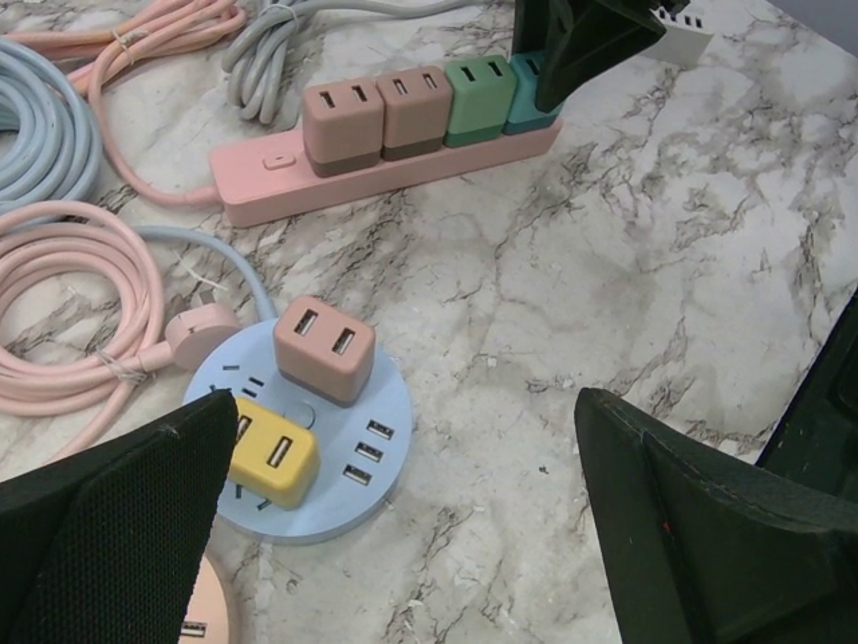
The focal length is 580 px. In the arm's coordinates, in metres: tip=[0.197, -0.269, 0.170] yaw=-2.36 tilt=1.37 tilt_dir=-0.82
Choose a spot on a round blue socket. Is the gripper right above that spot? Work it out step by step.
Round blue socket: at (363, 432)
Where the gripper would land: (370, 503)
Offset right in the picture ≈ -0.004 m
Offset up in the picture ≈ 0.033 m
Picture right, in the arm's axes = (cos(yaw), sin(yaw)) = (cos(-2.36), sin(-2.36)) = (-0.710, -0.704)
Picture up, in the arm's axes = (-sin(yaw), cos(yaw)) = (0.704, -0.710)
Move = offset right × picture right + offset up × picture up = -0.004 × (-0.710, -0.704) + 0.033 × (0.704, -0.710) = (0.026, -0.021) m
Goal = tip + move = (0.197, -0.269) + (0.026, -0.021) = (0.223, -0.290) m
Length of the move = √(0.026² + (-0.021)²) = 0.033 m
Lined up (within 0.02 m)? 0.033 ≥ 0.02, so no
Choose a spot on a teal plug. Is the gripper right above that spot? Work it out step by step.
Teal plug: at (481, 77)
Where the gripper would land: (370, 503)
Offset right in the picture ≈ 0.049 m
Offset up in the picture ≈ 0.229 m
Picture right, in the arm's axes = (cos(yaw), sin(yaw)) = (cos(-2.36), sin(-2.36)) = (-0.710, -0.704)
Picture up, in the arm's axes = (-sin(yaw), cos(yaw)) = (0.704, -0.710)
Move = offset right × picture right + offset up × picture up = 0.049 × (-0.710, -0.704) + 0.229 × (0.704, -0.710) = (0.126, -0.197) m
Goal = tip + move = (0.197, -0.269) + (0.126, -0.197) = (0.323, -0.466) m
Length of the move = √(0.126² + (-0.197)²) = 0.234 m
Lined up (within 0.02 m)? 0.234 ≥ 0.02, so no
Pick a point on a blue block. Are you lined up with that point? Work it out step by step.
Blue block: at (530, 120)
Where the gripper would land: (370, 503)
Offset right in the picture ≈ 0.090 m
Offset up in the picture ≈ 0.237 m
Picture right, in the arm's axes = (cos(yaw), sin(yaw)) = (cos(-2.36), sin(-2.36)) = (-0.710, -0.704)
Picture up, in the arm's axes = (-sin(yaw), cos(yaw)) = (0.704, -0.710)
Move = offset right × picture right + offset up × picture up = 0.090 × (-0.710, -0.704) + 0.237 × (0.704, -0.710) = (0.103, -0.232) m
Goal = tip + move = (0.197, -0.269) + (0.103, -0.232) = (0.300, -0.501) m
Length of the move = √(0.103² + (-0.232)²) = 0.254 m
Lined up (within 0.02 m)? 0.254 ≥ 0.02, so no
